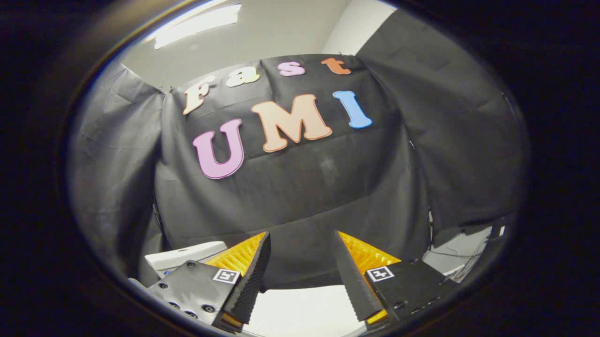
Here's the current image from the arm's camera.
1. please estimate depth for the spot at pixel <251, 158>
Judging by eye, the spot at pixel <251, 158> is 25.2 inches from the camera.
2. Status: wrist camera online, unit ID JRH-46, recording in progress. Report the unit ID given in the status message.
The unit ID is JRH-46.
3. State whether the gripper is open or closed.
It is open.
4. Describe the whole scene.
A round fisheye view shows a black cloth backdrop with colorful letters reading "Fast UMI" on it. Two gripper fingers with yellow inner parts and black-and-white square markers reach in from the bottom, with a bright white surface between them. A pale ceiling with a bright light is visible at the top.
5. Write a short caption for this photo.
A fisheye view past two gripper fingers shows colorful letters spelling "Fast UMI" on a black cloth backdrop.
